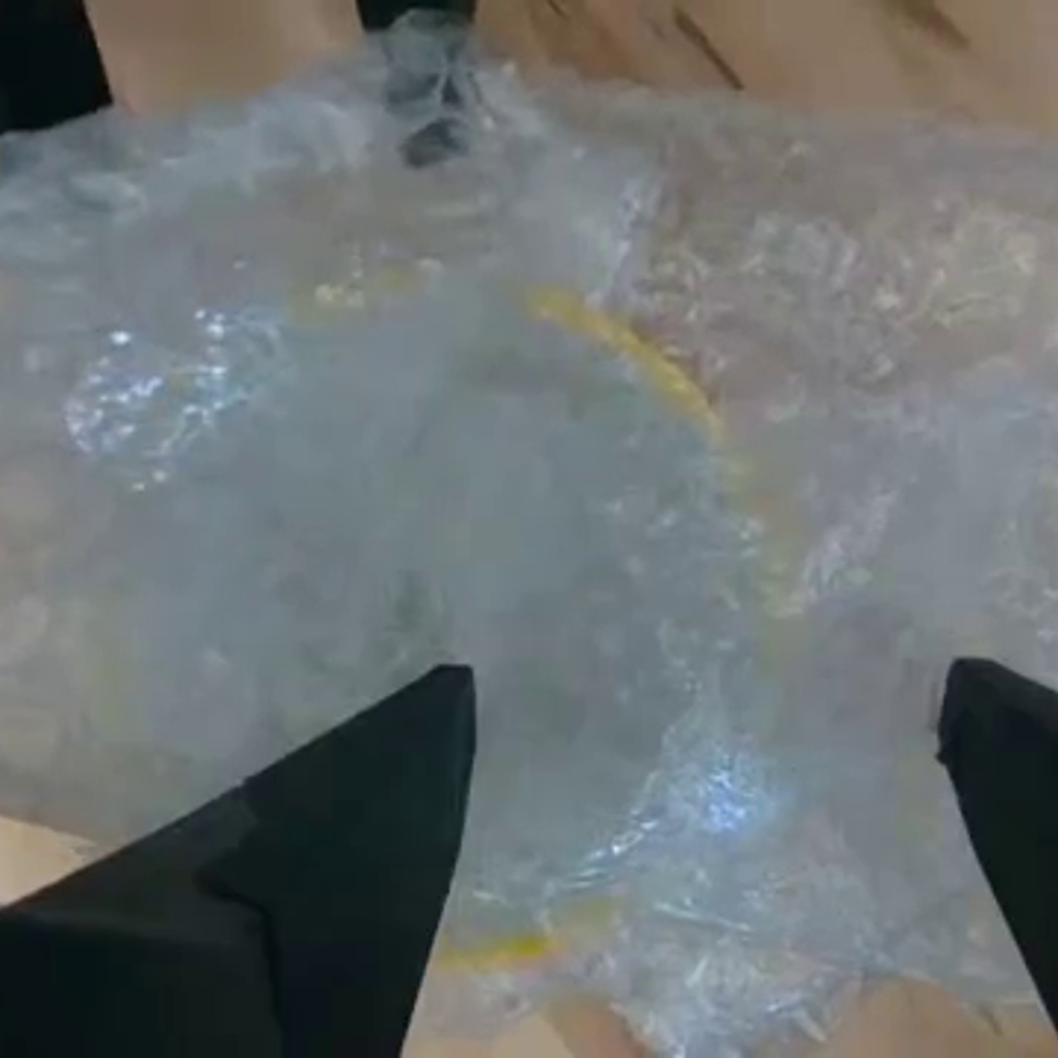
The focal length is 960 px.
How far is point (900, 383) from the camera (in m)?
0.213
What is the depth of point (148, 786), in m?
0.212
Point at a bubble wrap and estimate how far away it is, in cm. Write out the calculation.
Position in the image: (695, 409)
Opposite edges: (556, 989), (670, 100)
Size in pixels = sqrt((670 - 556)^2 + (989 - 100)^2) = 896 px
Actual size ≈ 20.2 cm
Distance = focal length * actual size / size in pixels = 960 * 20.2 / 896 = 21.6 cm
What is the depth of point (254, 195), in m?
0.219
